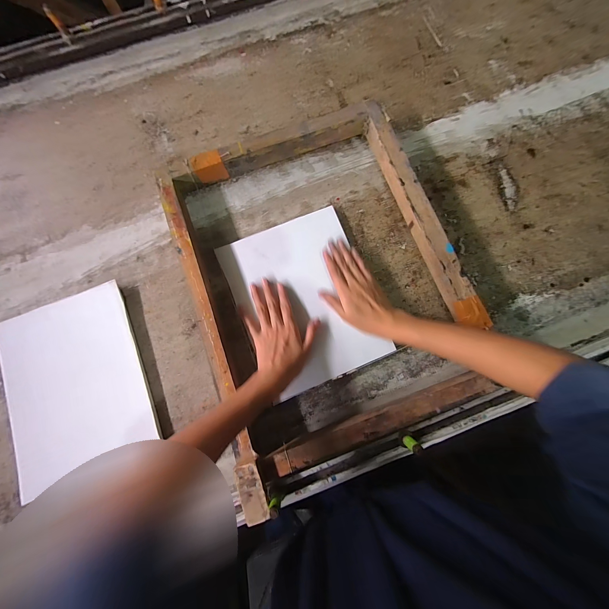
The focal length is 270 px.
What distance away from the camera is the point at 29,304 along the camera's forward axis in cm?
44.6

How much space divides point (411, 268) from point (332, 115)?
0.29m

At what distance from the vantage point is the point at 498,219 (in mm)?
465

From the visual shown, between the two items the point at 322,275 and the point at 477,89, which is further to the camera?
the point at 477,89

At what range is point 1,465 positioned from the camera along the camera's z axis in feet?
1.28

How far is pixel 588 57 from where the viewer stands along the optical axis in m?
0.53

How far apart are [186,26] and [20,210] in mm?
492

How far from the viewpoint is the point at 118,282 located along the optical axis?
0.45 metres

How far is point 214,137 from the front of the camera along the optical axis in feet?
1.67

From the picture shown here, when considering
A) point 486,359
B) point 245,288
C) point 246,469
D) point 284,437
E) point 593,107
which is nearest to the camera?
point 486,359

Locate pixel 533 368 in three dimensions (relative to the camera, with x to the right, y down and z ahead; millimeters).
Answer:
(234, 65, 272)

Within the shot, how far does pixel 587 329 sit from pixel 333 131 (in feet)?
1.77

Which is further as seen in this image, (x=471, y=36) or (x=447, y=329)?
(x=471, y=36)

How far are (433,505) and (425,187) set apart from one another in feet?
1.94

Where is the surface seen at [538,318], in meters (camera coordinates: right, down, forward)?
(0.382, 0.022, 0.435)

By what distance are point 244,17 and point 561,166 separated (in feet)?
2.27

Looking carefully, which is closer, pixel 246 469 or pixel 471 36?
pixel 246 469

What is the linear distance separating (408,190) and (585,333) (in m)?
0.38

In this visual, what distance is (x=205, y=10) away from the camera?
21.27 inches

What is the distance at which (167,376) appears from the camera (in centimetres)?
42.1

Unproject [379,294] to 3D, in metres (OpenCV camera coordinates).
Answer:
(0.115, -0.015, 0.411)

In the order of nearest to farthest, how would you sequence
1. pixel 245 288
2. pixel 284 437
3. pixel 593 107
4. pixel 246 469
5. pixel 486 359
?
pixel 486 359 < pixel 246 469 < pixel 284 437 < pixel 245 288 < pixel 593 107

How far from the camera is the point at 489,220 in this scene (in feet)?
1.52
